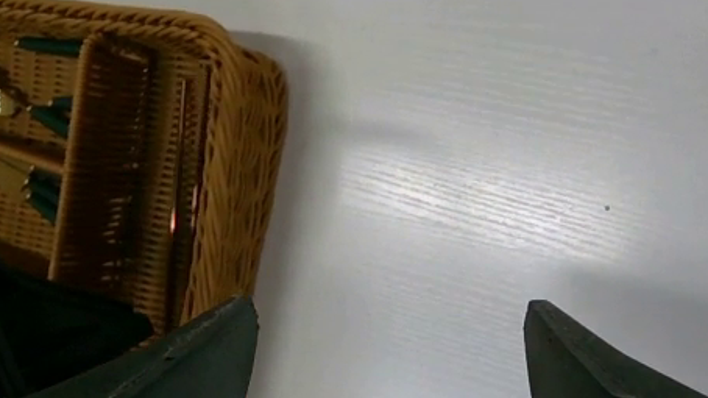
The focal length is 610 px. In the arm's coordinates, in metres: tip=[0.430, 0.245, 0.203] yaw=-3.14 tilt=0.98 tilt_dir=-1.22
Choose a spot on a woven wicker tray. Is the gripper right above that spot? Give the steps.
Woven wicker tray: pixel (170, 156)
Spot straight below the gripper: (564, 281)
Offset right in the image ≈ -0.267 m
Offset up in the image ≈ 0.079 m
Image right, in the arm's axes = (cos(yaw), sin(yaw)) = (cos(-3.14), sin(-3.14)) = (-1.000, -0.002)
Image up, in the arm's axes = (-sin(yaw), cos(yaw)) = (0.002, -1.000)
Move = offset right × image right + offset up × image up = -0.267 × (-1.000, -0.002) + 0.079 × (0.002, -1.000) = (0.267, -0.078) m
Target = tip + move = (0.430, 0.245) + (0.267, -0.078) = (0.697, 0.167) m
Length of the move = √(0.267² + (-0.078)²) = 0.278 m
Lined up (within 0.02 m)? 0.278 ≥ 0.02, so no
